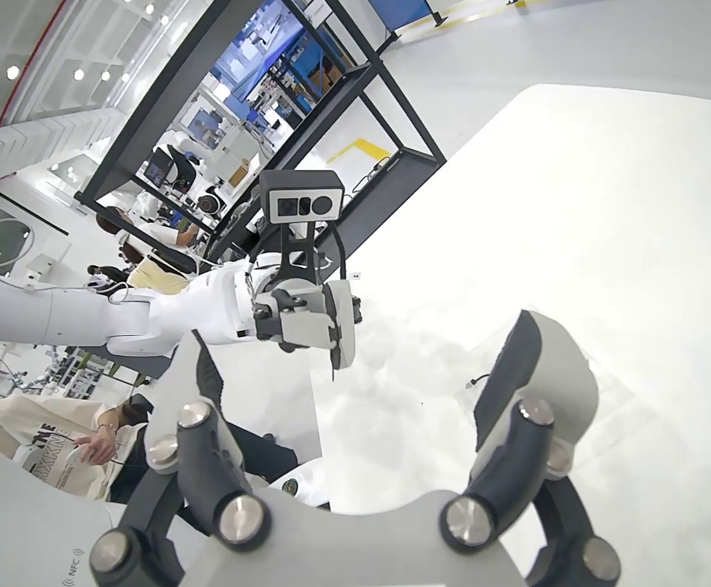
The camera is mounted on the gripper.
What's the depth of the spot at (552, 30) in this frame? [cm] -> About 177.2 cm from the camera.
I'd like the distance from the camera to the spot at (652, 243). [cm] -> Roughly 25.4 cm from the viewpoint.
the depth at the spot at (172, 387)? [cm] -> Its depth is about 9.0 cm.
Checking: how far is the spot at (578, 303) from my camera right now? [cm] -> About 27.3 cm.
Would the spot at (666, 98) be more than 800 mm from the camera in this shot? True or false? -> False.
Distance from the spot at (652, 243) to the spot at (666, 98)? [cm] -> About 22.3 cm apart.
